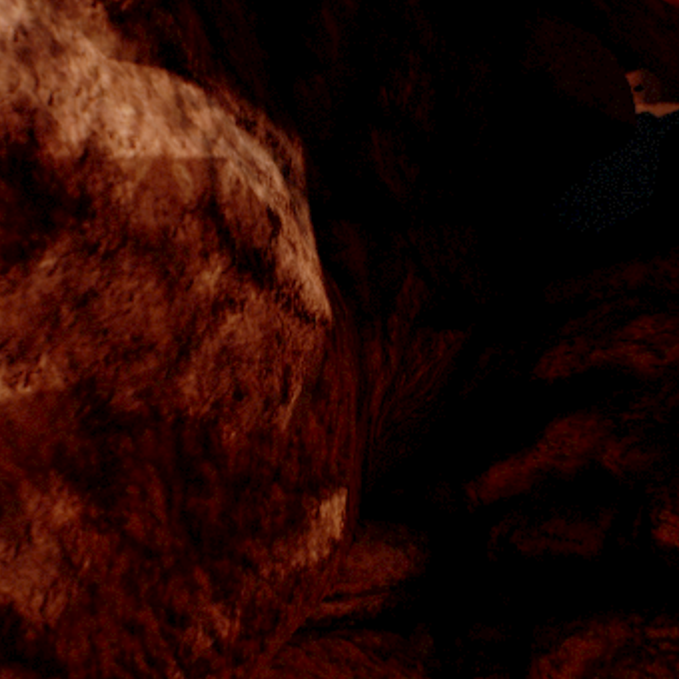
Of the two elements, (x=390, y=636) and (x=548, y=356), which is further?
(x=390, y=636)

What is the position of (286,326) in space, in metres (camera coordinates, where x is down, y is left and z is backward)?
(-0.07, 0.38, -4.87)

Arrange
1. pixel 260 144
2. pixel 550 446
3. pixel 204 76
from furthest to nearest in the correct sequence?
pixel 550 446 → pixel 260 144 → pixel 204 76

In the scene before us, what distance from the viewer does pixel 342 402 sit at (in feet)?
19.1

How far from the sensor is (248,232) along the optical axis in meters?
4.64

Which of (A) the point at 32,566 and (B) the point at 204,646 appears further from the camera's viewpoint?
(B) the point at 204,646

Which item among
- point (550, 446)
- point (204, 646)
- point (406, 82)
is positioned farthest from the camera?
point (550, 446)

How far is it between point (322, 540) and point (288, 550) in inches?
17.0

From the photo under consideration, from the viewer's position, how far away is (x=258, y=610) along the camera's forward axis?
16.1ft

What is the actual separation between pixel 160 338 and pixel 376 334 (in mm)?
3233

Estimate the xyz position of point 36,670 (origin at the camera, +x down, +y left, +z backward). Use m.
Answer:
(1.72, 1.54, -3.29)

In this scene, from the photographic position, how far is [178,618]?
4248mm

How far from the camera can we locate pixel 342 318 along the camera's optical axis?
5898 millimetres

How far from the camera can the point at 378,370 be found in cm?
690

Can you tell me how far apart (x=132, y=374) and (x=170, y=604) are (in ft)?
5.29

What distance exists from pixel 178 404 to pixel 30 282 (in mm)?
1106

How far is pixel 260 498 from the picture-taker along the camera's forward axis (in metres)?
4.83

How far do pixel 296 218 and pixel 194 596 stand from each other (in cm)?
312

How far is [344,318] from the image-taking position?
236 inches

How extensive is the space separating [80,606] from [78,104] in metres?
2.72

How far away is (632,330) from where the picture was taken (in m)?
7.58

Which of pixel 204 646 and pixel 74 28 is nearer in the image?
pixel 74 28

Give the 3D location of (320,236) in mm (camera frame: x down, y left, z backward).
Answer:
(-928, 149, -6118)
